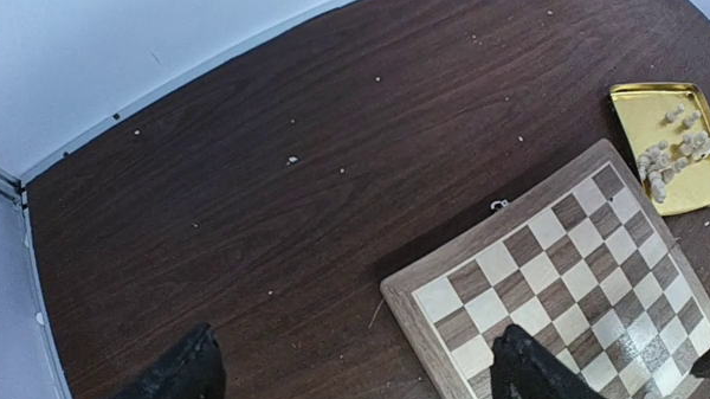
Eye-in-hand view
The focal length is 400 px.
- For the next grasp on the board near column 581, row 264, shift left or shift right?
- Right
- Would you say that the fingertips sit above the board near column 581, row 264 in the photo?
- No
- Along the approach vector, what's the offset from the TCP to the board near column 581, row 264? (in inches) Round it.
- 7in
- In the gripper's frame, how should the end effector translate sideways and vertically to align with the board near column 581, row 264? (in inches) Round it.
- 8in to the right / 6in down
